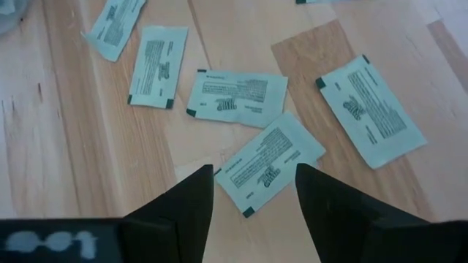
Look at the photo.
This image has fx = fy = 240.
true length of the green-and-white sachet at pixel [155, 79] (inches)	2.4
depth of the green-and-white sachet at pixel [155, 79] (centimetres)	16.9
